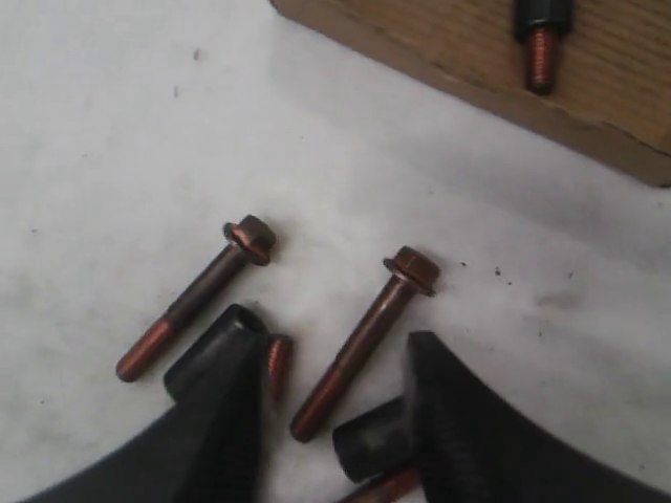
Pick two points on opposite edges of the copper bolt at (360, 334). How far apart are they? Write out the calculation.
True size ~ 6.4 cm
Edge pixels: (305, 400), (426, 257)
Size in pixels = sqrt((426 - 305)**2 + (400 - 257)**2) = 187 px
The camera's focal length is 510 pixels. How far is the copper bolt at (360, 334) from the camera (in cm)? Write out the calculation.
Distance = focal length * true size / size in pixels = 510 * 6.4 / 187 = 17.5 cm
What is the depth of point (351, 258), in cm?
18.2
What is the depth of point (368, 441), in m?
0.160
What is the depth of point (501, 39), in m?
0.179
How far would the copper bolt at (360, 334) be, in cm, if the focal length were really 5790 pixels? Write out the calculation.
Distance = focal length * true size / size in pixels = 5790 * 6.4 / 187 = 198.2 cm
